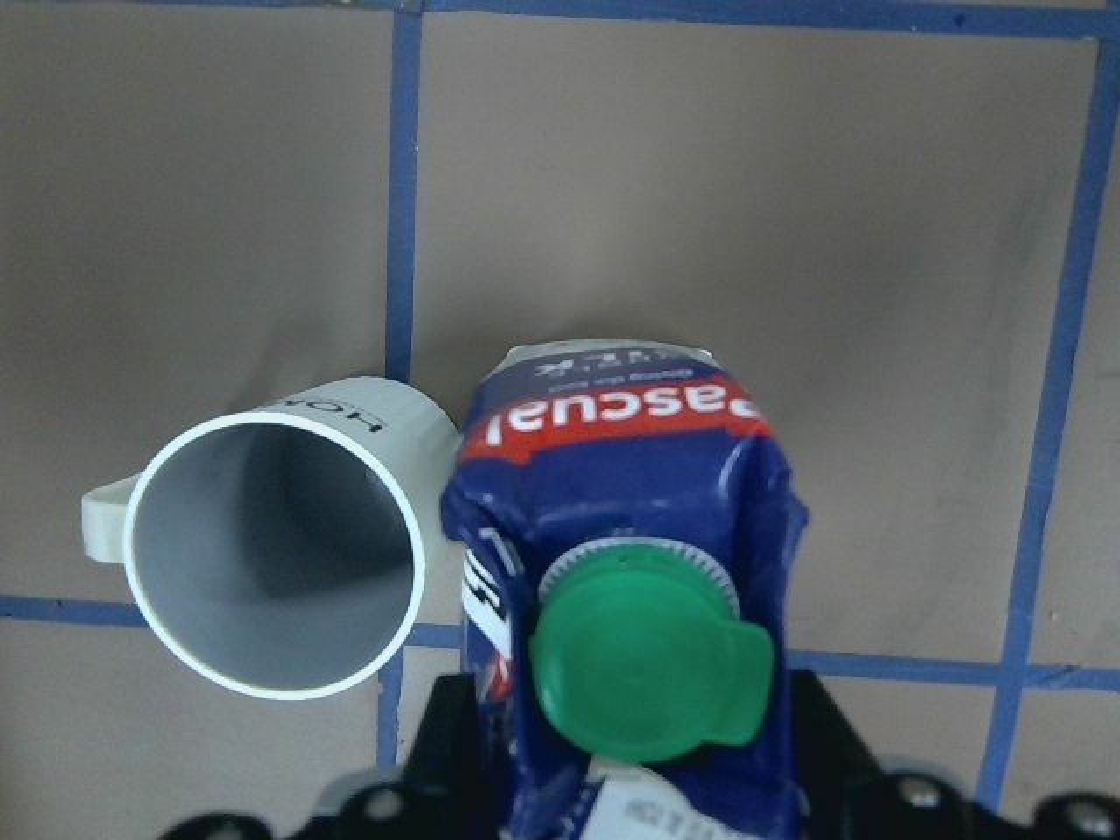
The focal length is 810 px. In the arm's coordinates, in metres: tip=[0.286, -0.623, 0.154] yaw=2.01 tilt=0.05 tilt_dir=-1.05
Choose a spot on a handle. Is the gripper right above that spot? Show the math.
Handle: at (107, 503)
Spot straight below the gripper: (623, 712)
Error right in the picture: about -0.147 m
Error up in the picture: about 0.027 m
Picture right, in the arm's axes = (cos(yaw), sin(yaw)) = (cos(2.01), sin(2.01)) = (-0.425, 0.905)
Picture up, in the arm's axes = (-sin(yaw), cos(yaw)) = (-0.905, -0.425)
Move = error right * picture right + error up * picture up = -0.147 * (-0.425, 0.905) + 0.027 * (-0.905, -0.425) = (0.038, -0.145) m
Target = tip + move = (0.286, -0.623) + (0.038, -0.145) = (0.324, -0.768) m
Length of the move = sqrt(0.038^2 + (-0.145)^2) = 0.150 m
Lined up (within 0.02 m)? 0.150 >= 0.02, so no
